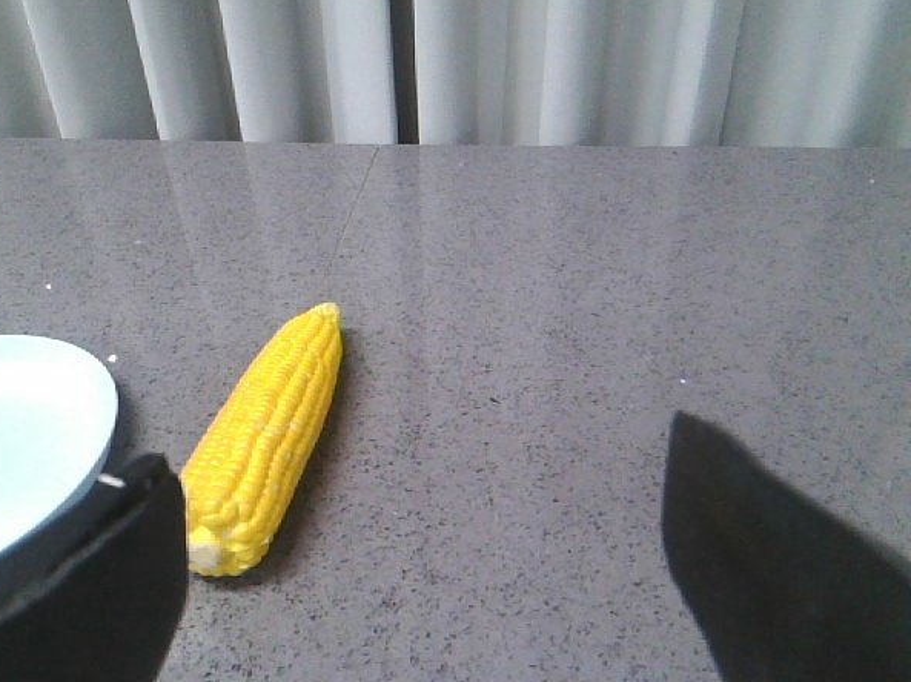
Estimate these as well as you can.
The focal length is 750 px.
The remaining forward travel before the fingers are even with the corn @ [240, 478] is 0.17 metres.
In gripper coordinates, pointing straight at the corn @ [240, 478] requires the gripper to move down.
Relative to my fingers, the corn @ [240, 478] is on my left.
